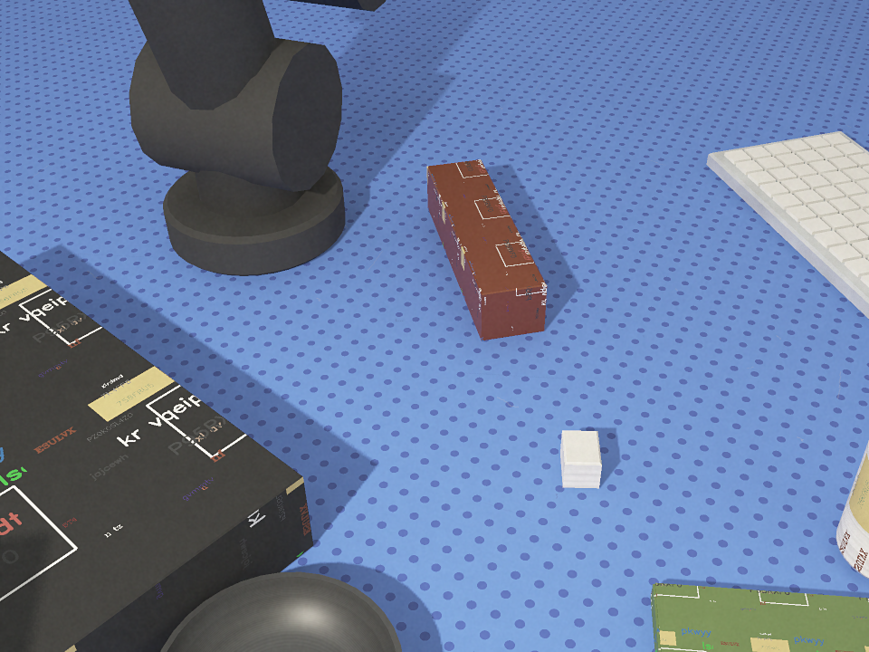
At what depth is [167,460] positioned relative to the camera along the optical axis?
50.5cm

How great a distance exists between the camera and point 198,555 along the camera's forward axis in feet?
1.51

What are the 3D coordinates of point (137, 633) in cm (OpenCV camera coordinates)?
(-13.7, 14.1, 45.0)

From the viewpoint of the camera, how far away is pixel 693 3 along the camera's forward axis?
114.7cm

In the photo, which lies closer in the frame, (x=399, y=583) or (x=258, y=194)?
(x=399, y=583)

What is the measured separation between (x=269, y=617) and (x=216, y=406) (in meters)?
0.17

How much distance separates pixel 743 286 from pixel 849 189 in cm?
15.0

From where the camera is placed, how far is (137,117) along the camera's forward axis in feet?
2.27

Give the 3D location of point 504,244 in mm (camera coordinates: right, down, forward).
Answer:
(49, -57, 685)

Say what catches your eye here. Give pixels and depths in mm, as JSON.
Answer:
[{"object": "block", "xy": [580, 459], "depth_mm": 547}]

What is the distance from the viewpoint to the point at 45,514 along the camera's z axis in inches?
18.82

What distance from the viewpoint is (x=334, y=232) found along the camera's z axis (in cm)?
75.1

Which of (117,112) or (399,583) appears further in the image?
(117,112)

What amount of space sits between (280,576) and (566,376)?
0.789ft

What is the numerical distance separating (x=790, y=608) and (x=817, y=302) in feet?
0.92

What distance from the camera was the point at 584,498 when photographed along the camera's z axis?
55.3 centimetres

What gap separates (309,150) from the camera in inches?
27.92

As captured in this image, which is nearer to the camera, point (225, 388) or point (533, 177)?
point (225, 388)
